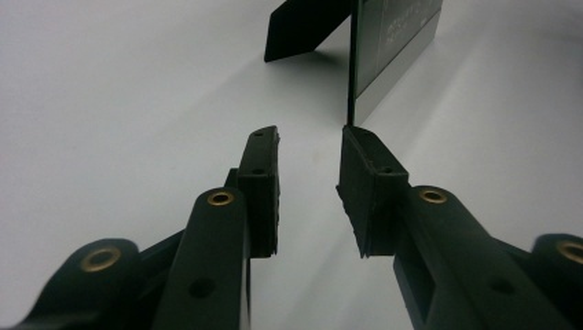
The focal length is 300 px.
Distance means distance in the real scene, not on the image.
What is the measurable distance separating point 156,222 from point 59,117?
4.22 inches

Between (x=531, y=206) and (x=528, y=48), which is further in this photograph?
(x=528, y=48)

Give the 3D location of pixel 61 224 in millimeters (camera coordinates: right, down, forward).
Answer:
(-122, 32, 156)

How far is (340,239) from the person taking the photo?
16.5 cm

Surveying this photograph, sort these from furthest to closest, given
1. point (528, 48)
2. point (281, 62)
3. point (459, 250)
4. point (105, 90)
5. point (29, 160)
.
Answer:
point (528, 48)
point (281, 62)
point (105, 90)
point (29, 160)
point (459, 250)

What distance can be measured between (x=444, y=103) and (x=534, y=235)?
110 mm

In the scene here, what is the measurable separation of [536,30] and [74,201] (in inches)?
17.39

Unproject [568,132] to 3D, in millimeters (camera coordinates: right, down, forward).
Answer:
(215, -25, 230)

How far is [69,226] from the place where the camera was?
157mm

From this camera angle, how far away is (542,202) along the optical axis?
0.19m

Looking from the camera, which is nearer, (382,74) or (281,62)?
(382,74)

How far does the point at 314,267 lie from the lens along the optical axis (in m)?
0.15

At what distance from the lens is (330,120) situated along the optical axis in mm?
214

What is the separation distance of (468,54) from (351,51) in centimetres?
17.5

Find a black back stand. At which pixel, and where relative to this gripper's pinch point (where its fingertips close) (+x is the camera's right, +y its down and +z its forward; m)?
(303, 28), offset (0.004, -0.101, 0.122)

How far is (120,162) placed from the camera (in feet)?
0.59

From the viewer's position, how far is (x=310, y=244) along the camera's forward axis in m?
0.16

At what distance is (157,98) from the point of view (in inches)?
8.40
